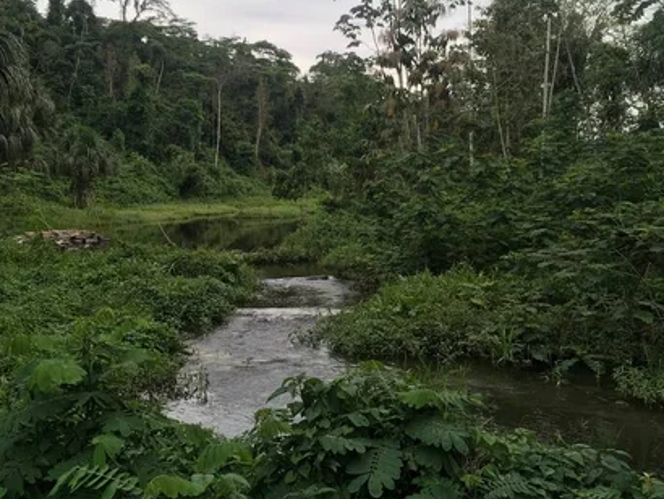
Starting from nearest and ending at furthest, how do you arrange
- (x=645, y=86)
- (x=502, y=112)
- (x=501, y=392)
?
1. (x=501, y=392)
2. (x=645, y=86)
3. (x=502, y=112)

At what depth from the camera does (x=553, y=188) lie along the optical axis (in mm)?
10634

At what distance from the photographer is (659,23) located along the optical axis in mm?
16610

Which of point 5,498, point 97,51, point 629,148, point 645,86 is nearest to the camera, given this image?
point 5,498

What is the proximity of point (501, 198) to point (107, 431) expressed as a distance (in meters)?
10.1

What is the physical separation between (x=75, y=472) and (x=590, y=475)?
236 cm

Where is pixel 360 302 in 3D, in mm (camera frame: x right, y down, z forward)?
(467, 867, 11562)

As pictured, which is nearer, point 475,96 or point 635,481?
point 635,481

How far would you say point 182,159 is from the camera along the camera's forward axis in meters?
41.4

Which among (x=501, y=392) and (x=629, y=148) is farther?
(x=629, y=148)

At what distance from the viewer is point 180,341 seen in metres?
8.88

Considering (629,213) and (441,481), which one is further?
(629,213)

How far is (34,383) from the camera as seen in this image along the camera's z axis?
9.39 ft

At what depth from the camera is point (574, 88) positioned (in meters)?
21.2

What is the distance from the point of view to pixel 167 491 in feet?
7.73

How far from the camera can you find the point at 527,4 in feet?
66.6

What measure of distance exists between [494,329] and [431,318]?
81 cm

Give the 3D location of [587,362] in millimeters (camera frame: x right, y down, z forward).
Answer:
(2746, 1207, 7570)

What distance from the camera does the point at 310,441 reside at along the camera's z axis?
3.25 meters

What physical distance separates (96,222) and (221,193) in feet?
51.9

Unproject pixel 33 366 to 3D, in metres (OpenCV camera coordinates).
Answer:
(-1.33, 0.52, 3.10)

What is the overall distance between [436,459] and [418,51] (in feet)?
59.6

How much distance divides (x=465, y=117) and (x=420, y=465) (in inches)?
732
